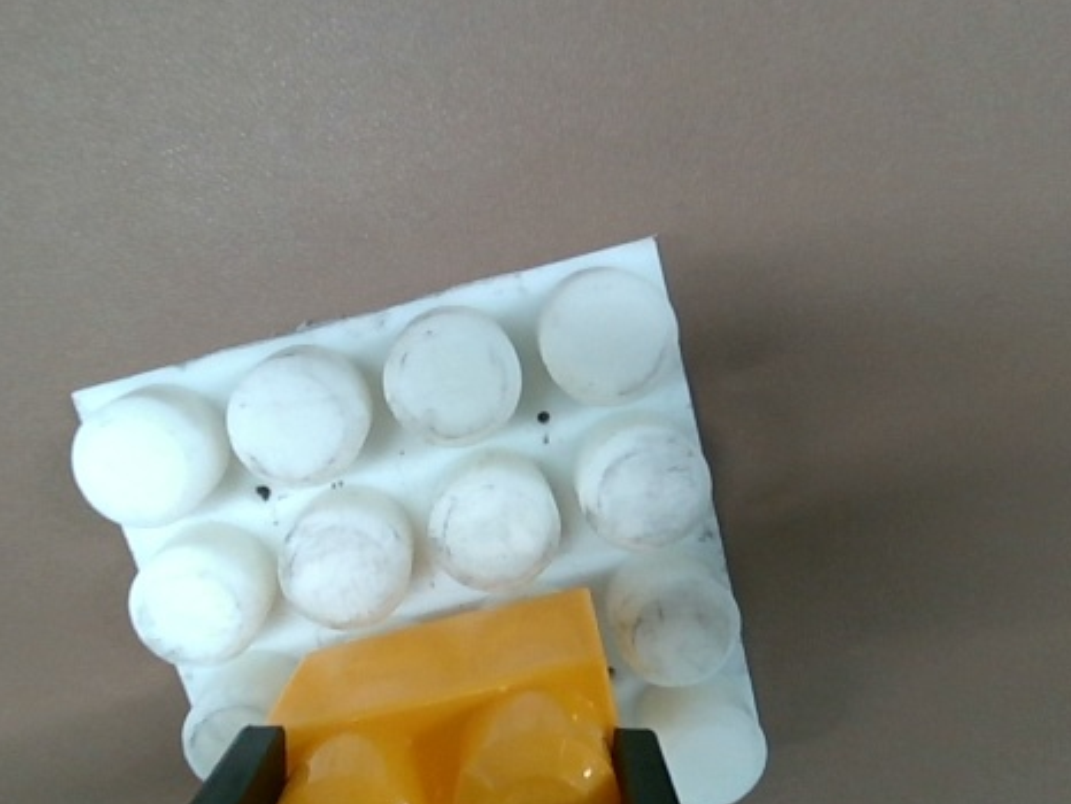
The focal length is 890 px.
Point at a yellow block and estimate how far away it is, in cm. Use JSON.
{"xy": [447, 736], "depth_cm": 15.8}
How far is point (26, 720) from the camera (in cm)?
21.1
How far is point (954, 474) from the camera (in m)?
0.206
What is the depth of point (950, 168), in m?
0.190
